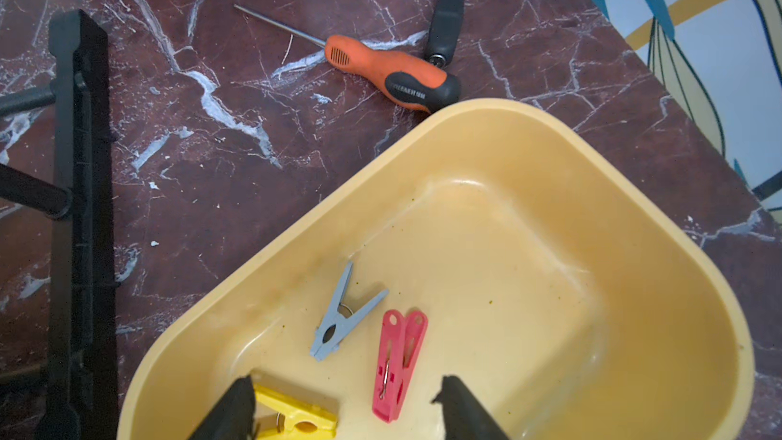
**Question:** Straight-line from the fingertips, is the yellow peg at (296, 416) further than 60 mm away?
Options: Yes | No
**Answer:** Yes

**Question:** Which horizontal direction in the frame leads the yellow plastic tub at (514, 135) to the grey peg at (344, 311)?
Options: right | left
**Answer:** left

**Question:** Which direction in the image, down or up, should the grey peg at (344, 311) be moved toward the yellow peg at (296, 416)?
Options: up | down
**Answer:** down

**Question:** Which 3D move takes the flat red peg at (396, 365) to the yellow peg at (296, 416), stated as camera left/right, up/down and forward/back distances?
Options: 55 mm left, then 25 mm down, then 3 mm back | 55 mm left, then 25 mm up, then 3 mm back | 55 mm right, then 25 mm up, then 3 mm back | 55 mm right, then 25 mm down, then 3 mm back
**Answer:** 55 mm left, then 25 mm down, then 3 mm back

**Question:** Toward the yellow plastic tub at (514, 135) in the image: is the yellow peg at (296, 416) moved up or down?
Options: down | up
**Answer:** up

